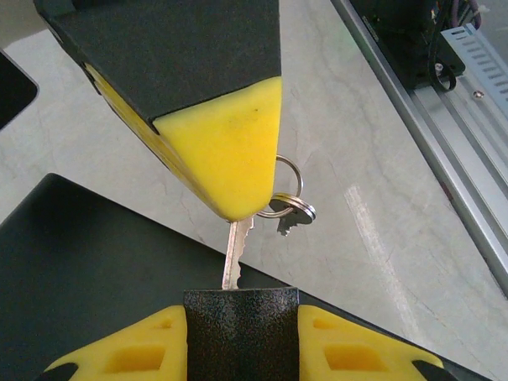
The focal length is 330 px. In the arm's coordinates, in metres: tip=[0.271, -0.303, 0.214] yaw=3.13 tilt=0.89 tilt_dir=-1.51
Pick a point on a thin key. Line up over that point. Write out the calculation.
Thin key: at (239, 228)
Going straight down, the gripper lands at: (244, 327)
Gap right in the picture ≈ 0.000 m
Gap up in the picture ≈ 0.028 m
Picture right, in the arm's axes = (cos(yaw), sin(yaw)) = (cos(3.13), sin(3.13)) = (-1.000, 0.012)
Picture up, in the arm's axes = (-sin(yaw), cos(yaw)) = (-0.012, -1.000)
Move = gap right × picture right + gap up × picture up = 0.000 × (-1.000, 0.012) + 0.028 × (-0.012, -1.000) = (0.000, -0.028) m
Target = tip + move = (0.271, -0.303) + (0.000, -0.028) = (0.271, -0.331) m
Length of the move = √(0.000² + (-0.028)²) = 0.028 m
Lined up before the move (within 0.02 m)? 0.028 ≥ 0.02, so no
